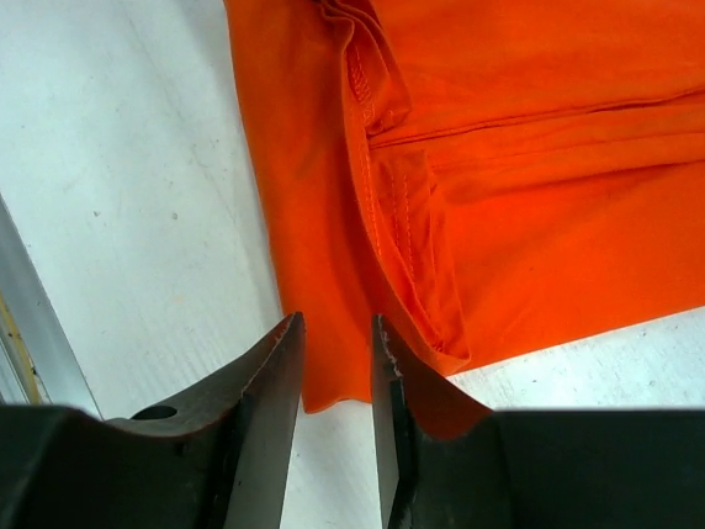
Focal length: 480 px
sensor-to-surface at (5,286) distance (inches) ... 9.5
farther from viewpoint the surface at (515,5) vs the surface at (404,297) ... surface at (515,5)
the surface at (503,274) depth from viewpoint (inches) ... 9.2
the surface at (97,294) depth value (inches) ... 9.0
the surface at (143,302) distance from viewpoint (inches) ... 9.0
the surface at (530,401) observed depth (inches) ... 9.0
